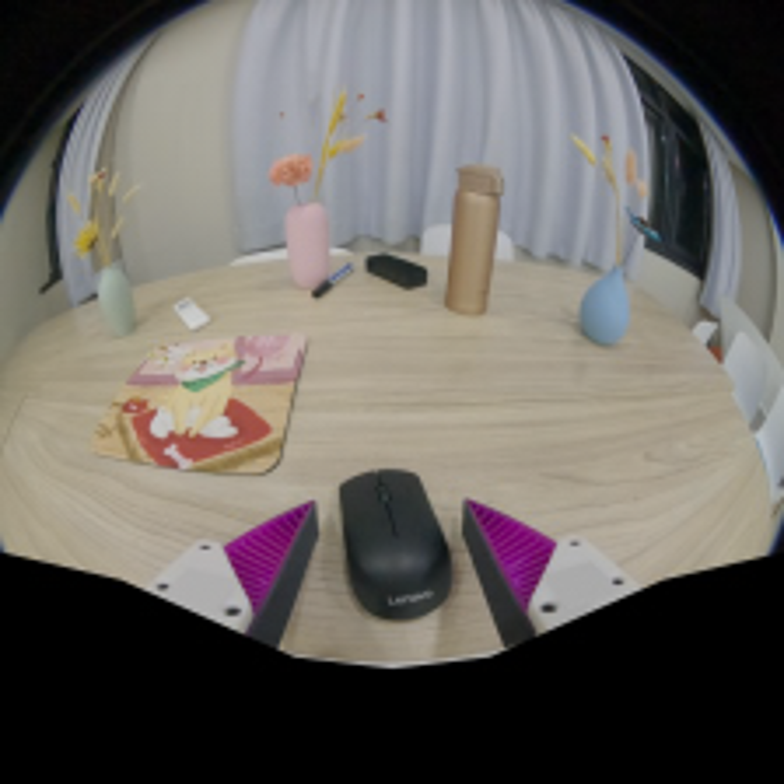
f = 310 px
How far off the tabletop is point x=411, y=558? 3.6 cm
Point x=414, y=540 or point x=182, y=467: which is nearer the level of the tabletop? point x=182, y=467
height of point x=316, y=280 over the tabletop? 1.7 cm
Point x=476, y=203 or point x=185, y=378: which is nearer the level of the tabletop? point x=185, y=378
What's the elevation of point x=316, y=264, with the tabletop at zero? 4.4 cm
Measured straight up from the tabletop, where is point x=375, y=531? 3.1 cm
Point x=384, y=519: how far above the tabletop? 2.9 cm
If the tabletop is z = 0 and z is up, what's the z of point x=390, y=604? 2.7 cm
